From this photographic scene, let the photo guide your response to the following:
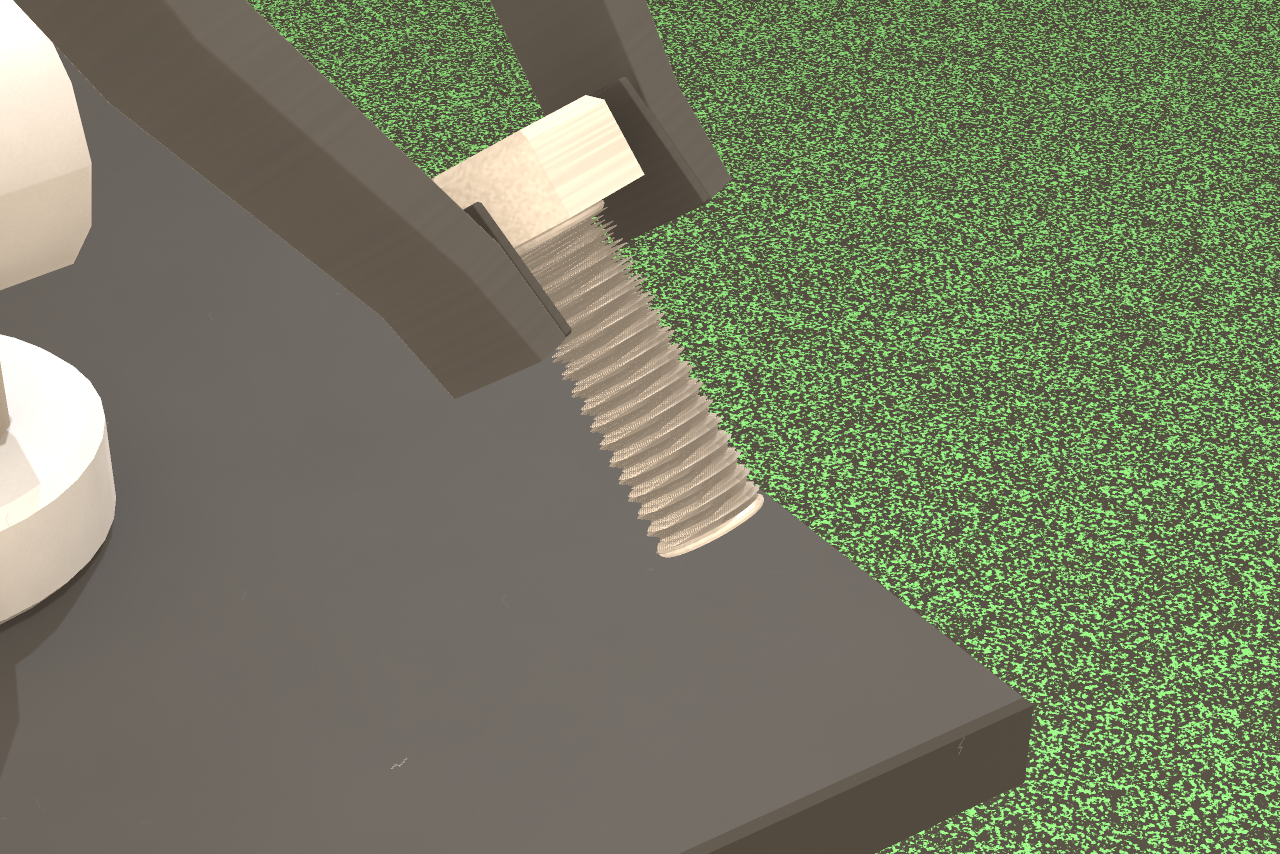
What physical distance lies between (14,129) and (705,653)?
0.728ft

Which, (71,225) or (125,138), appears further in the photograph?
(125,138)

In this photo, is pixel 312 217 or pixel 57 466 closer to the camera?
pixel 312 217

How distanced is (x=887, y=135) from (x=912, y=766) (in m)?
2.444

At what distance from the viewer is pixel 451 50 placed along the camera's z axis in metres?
3.216

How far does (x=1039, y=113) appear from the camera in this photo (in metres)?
3.053

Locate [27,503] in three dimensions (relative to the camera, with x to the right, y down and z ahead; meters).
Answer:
(-0.161, 0.020, 0.638)

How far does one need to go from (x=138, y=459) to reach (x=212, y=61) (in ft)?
1.296

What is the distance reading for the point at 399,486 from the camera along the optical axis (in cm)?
70.5

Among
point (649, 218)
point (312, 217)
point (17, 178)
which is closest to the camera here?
point (312, 217)

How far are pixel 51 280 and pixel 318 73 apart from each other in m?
0.487

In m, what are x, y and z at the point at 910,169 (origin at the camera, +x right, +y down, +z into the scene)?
(0.326, -0.310, 2.918)

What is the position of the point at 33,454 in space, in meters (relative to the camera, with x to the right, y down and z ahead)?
(-0.164, 0.007, 0.655)

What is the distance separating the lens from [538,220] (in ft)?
1.208

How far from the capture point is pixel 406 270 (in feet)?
1.186

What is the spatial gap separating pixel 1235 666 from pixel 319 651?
1.585 metres

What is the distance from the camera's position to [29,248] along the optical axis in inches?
24.59

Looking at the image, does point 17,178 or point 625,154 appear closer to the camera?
point 625,154

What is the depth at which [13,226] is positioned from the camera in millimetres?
616

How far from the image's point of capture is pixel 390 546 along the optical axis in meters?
0.680

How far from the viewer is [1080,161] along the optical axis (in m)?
2.937

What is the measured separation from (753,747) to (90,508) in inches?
7.72

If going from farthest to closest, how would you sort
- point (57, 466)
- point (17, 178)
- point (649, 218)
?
1. point (57, 466)
2. point (17, 178)
3. point (649, 218)
